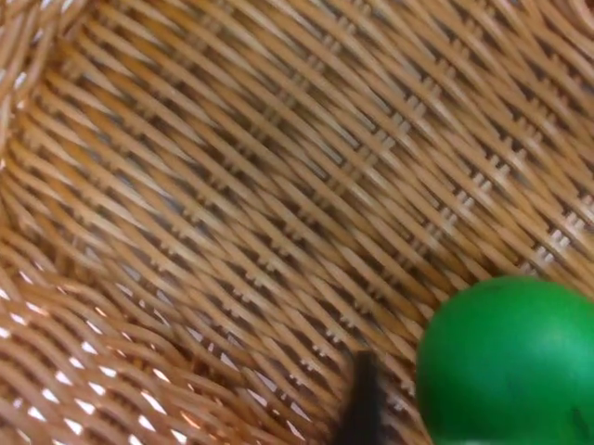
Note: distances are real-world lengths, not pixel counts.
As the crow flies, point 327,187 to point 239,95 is 0.033 meters.
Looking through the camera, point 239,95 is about 0.148 meters away.
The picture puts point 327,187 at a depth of 0.150 meters.
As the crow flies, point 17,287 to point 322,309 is 0.079 meters.
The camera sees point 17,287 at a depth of 0.146 meters.
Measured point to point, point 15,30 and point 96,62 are 0.020 meters apart.
